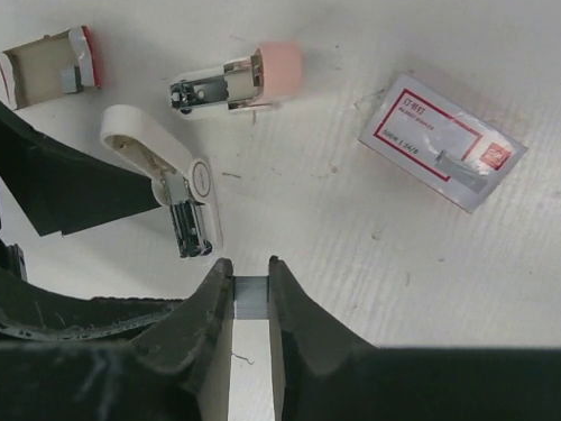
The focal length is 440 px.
> What is the depth value of the box near (438, 142)?
21 centimetres.
> Looking at the picture, what's the actual width of the box near (438, 142)?
4 centimetres.
> Tell me the actual length of the box near (438, 142).
7 centimetres.
